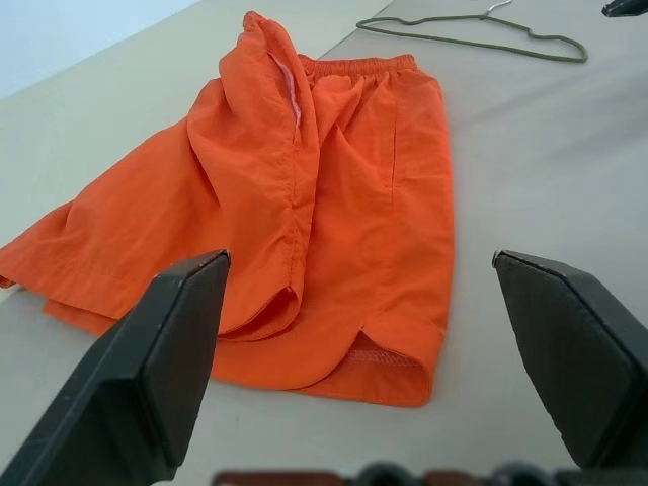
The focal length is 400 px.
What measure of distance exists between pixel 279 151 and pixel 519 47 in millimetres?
295

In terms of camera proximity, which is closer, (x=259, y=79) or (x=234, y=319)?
(x=234, y=319)

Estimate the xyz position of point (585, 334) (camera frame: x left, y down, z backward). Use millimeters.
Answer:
(-46, 16, -68)

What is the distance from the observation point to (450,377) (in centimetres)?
19.0

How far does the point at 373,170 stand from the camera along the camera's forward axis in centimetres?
29.1

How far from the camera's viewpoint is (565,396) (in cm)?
7.4

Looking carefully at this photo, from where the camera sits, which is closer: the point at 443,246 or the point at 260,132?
the point at 443,246

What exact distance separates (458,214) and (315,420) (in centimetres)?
16.1

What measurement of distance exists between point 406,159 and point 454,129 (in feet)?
0.260

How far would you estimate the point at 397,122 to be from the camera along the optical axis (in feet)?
1.072

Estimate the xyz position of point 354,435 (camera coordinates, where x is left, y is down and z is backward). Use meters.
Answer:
(-0.015, 0.087, -0.179)

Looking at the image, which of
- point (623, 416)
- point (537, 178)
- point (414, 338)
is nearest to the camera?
point (623, 416)

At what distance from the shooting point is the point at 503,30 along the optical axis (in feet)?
1.473

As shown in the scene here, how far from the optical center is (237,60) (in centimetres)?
36.6

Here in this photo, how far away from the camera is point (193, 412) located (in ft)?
0.251

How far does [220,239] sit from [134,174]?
3.99 inches

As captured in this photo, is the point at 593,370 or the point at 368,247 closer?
the point at 593,370

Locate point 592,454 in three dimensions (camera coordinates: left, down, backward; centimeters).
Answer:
(-4.6, 3.6, -6.6)

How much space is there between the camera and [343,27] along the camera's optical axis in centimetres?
54.4

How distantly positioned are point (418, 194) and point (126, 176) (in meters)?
0.219

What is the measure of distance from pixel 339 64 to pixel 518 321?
36.8 centimetres

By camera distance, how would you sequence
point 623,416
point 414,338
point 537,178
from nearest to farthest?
point 623,416
point 414,338
point 537,178

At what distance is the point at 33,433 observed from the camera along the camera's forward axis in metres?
0.054
